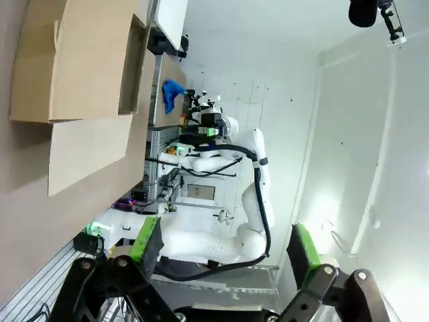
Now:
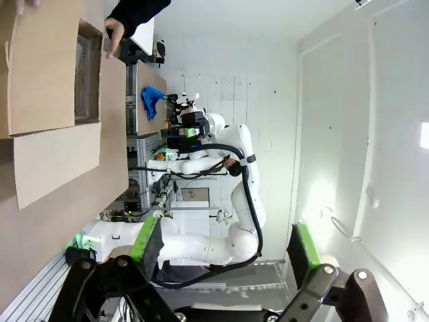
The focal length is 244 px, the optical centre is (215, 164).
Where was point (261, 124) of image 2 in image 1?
[274, 131]
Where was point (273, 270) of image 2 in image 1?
[266, 276]
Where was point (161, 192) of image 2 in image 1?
[168, 185]
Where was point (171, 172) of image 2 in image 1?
[181, 167]
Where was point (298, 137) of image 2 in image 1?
[308, 148]
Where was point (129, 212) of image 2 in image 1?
[133, 201]
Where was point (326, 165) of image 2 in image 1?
[332, 179]
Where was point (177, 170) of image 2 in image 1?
[188, 166]
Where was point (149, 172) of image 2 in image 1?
[160, 165]
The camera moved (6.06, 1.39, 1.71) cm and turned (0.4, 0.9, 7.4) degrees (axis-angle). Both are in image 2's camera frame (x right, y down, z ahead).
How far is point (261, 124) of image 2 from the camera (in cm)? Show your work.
Match in image 1: (274, 131)
Lens distortion: small
Corrected for the turn = (274, 131) rotated by (-0.4, -0.9, -7.4) degrees = (265, 126)
Disparity in x = 265 - 261 = 4 px, too small to triangulate
Depth by eye ≈ 332.1 cm
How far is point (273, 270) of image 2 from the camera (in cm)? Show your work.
Match in image 1: (266, 276)
Lens distortion: too large to triangulate
Depth by eye ≈ 345.7 cm
